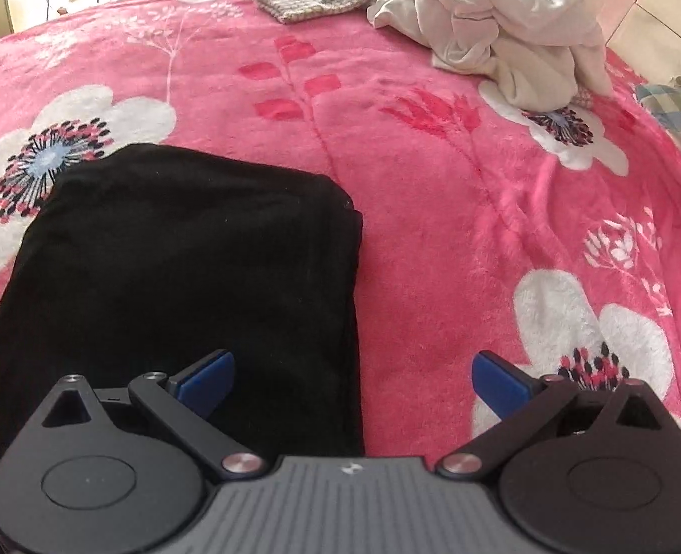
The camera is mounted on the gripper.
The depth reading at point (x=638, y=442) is 5 centimetres.
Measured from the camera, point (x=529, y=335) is 24 centimetres away.
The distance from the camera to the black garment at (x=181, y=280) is 20 centimetres.
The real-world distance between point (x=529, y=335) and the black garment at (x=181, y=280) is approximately 24 centimetres.
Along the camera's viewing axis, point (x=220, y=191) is 24 centimetres out.
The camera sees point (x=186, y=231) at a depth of 22 centimetres.
